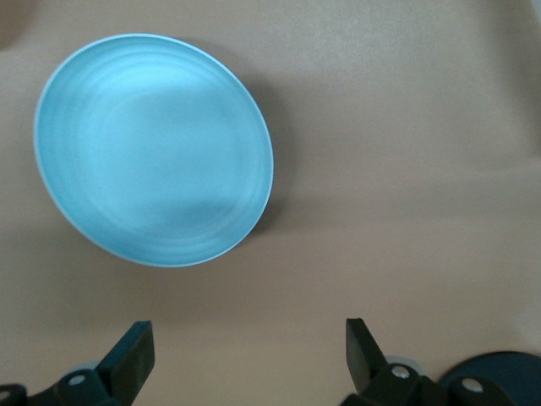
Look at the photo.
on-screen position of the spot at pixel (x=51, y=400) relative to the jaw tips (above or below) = Below
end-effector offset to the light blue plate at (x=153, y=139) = Left: 9 centimetres, then up: 10 centimetres, then forward: 14 centimetres
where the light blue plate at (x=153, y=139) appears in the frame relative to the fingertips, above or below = Above
